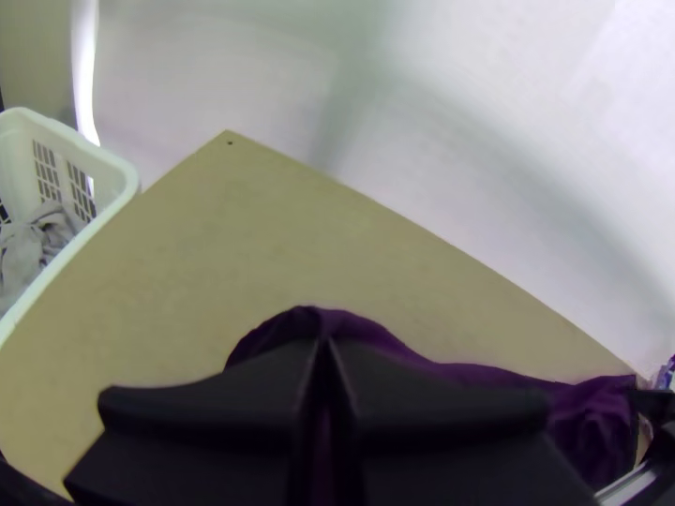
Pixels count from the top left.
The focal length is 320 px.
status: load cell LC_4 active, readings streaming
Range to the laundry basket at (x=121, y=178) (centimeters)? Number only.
31.7
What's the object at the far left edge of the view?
A white plastic basket
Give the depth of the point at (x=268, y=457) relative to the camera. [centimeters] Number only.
3.8
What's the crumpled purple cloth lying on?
It's lying on the tan tabletop.
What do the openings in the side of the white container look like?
They're small slots arranged in grid-like groups.
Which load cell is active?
The active load cell is LC_4.
